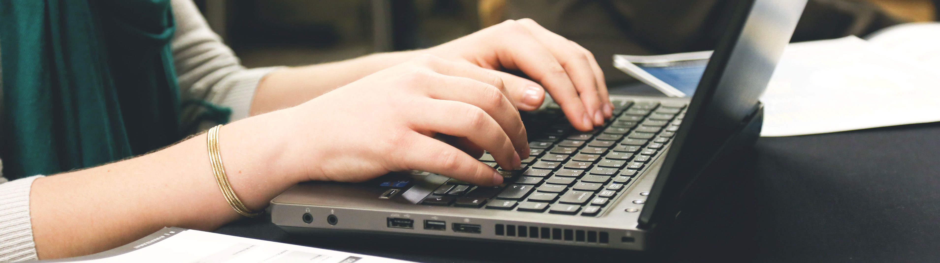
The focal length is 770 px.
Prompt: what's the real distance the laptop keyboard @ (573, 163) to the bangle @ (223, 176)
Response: Around 250 millimetres

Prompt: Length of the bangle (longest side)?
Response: Around 65 millimetres

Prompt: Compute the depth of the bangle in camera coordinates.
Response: Around 535 millimetres

